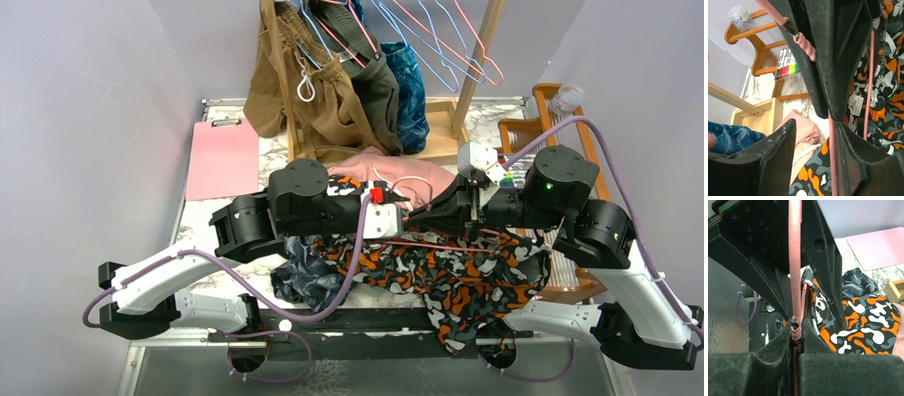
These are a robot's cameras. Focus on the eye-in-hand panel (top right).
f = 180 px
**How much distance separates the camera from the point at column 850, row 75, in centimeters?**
approximately 12.0 cm

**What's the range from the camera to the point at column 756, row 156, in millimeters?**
approximately 74 mm

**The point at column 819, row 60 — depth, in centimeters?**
approximately 10.0 cm

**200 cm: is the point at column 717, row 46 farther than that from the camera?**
no

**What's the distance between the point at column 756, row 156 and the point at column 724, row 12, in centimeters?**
approximately 79.9 cm

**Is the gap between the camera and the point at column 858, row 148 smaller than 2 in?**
no

